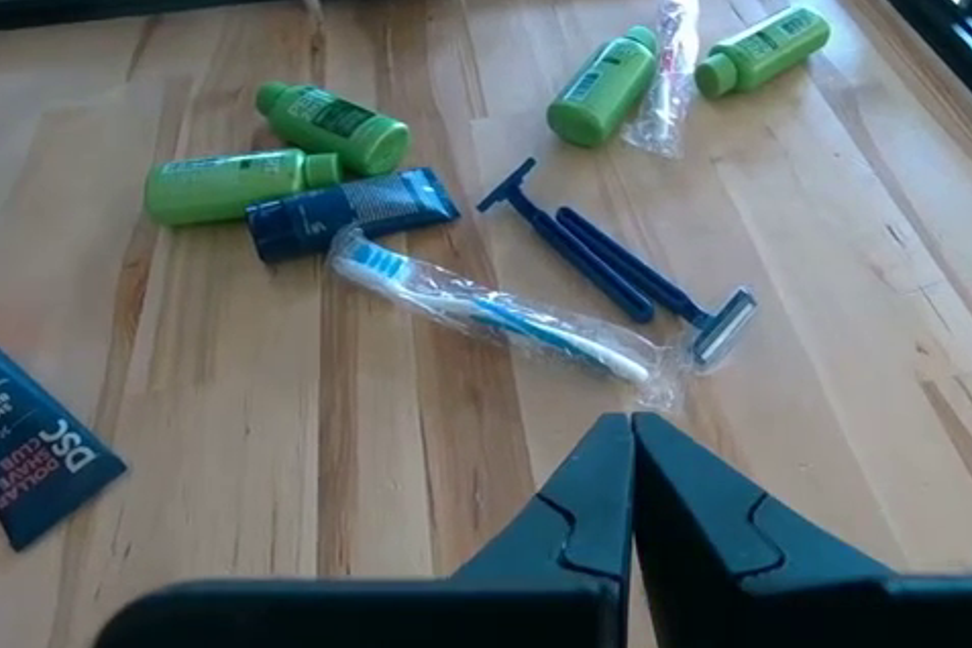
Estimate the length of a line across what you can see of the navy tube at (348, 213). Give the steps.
Physical size: about 10.1 cm
Edges: (253, 236), (448, 191)
Apparent size = sqrt((448 - 253)^2 + (236 - 191)^2) = 200 px
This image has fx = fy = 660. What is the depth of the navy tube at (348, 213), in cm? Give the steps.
Depth = focal length * physical size / apparent size = 660 * 10.1 / 200 = 33.3 cm
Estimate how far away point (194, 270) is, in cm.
33.8
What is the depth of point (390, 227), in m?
0.342
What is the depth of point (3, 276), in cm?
33.6
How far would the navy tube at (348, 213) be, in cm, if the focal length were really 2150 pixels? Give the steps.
Depth = focal length * physical size / apparent size = 2150 * 10.1 / 200 = 108.6 cm
